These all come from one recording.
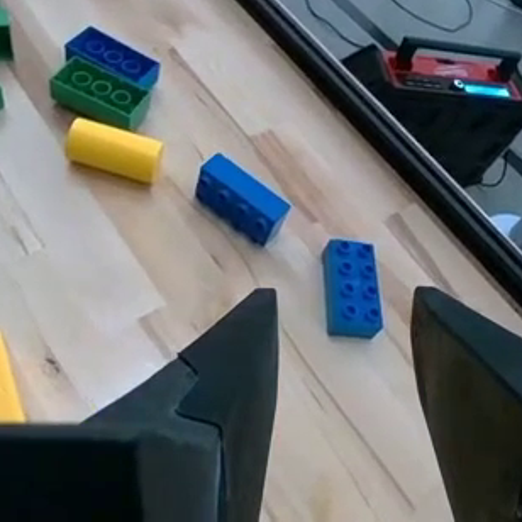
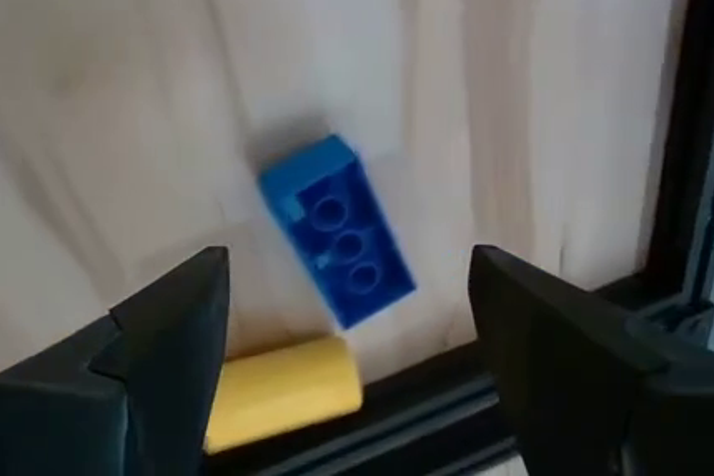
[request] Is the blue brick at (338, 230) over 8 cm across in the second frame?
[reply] no
